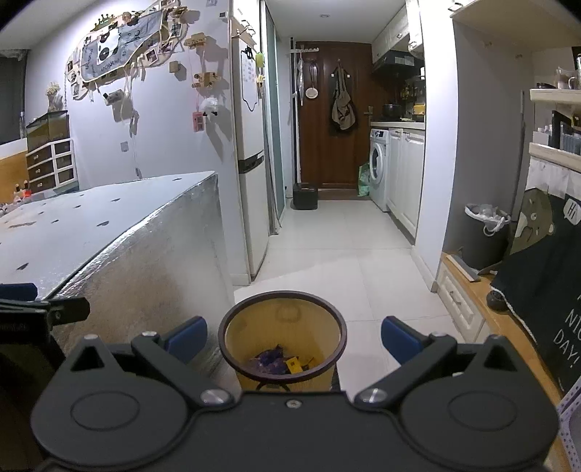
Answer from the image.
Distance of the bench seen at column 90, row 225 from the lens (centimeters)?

~39.4 cm

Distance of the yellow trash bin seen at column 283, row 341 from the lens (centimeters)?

~66.3 cm

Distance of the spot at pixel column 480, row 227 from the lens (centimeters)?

~103.5 cm

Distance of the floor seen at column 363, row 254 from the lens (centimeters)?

~187.1 cm

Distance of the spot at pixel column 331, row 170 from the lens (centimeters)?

~327.7 cm

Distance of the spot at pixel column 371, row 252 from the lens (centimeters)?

~189.6 cm

